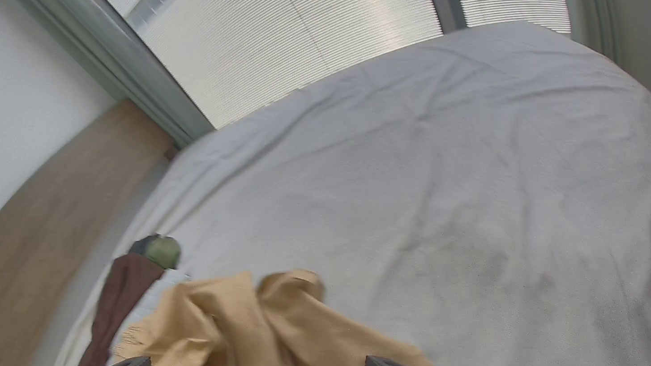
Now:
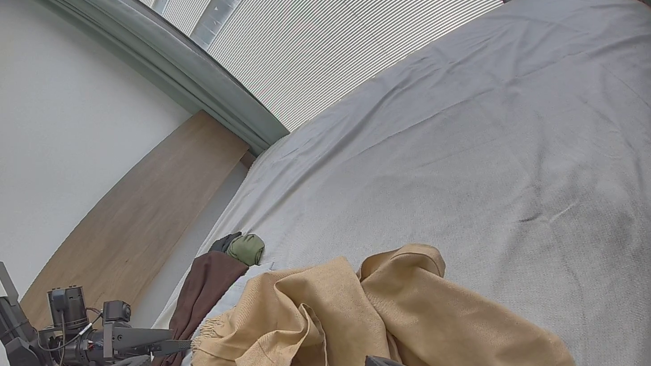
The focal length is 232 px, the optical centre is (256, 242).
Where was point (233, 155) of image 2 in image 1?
[156, 147]
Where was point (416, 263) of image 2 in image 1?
[299, 286]
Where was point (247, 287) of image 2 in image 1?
[163, 296]
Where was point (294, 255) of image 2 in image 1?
[207, 261]
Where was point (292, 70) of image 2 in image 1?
[224, 68]
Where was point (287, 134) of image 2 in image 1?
[212, 131]
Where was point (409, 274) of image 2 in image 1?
[294, 295]
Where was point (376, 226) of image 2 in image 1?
[280, 240]
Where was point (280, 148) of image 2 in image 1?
[203, 146]
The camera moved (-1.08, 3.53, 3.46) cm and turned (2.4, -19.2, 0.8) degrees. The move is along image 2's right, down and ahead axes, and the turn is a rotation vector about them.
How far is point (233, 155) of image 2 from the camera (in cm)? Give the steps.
In image 1: (156, 147)
Lens distortion: too large to triangulate
Depth by eye ~ 132.7 cm
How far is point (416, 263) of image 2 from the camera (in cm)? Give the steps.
In image 1: (299, 286)
Lens distortion: too large to triangulate
Depth by eye ~ 16.2 cm
